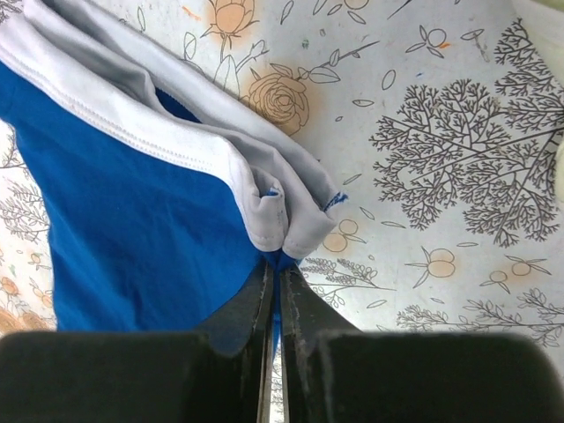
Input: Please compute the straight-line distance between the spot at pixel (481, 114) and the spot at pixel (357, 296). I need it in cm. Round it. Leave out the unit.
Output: 10
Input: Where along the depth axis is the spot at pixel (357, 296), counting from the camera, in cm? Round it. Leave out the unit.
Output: 19
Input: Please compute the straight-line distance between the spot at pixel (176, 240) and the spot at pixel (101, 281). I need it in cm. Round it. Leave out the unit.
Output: 7
